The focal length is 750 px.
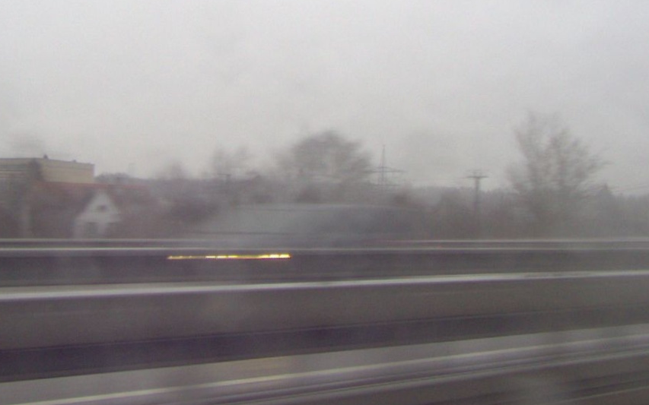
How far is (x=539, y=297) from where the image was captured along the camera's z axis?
444 centimetres

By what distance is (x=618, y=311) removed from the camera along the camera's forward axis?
23.2 ft

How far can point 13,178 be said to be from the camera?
19177mm

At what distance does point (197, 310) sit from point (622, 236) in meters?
5.15

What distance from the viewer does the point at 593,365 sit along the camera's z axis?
449 centimetres

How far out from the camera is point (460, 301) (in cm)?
409

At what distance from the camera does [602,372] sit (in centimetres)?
454

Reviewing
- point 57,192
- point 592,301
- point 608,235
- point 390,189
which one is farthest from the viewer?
point 390,189

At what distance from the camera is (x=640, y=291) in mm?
5162

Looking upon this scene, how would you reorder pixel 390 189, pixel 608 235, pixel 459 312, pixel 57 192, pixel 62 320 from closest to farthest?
pixel 62 320 → pixel 459 312 → pixel 608 235 → pixel 57 192 → pixel 390 189

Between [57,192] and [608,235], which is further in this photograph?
[57,192]

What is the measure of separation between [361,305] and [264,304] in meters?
0.57

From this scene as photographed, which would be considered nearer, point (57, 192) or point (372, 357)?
point (372, 357)

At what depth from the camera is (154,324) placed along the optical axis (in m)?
2.86

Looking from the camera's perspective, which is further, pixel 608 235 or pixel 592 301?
pixel 608 235

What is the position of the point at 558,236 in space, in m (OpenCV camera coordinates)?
(1.84, 0.27, 6.48)

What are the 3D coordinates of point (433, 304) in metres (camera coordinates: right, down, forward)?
(0.53, 0.49, 3.93)

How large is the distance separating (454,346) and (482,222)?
174ft

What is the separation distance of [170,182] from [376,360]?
46427mm

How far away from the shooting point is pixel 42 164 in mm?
19610

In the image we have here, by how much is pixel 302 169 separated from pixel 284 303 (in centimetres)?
4684

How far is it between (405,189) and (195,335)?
172 feet

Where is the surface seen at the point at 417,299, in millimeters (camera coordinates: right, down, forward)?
(441, 457, 3815)
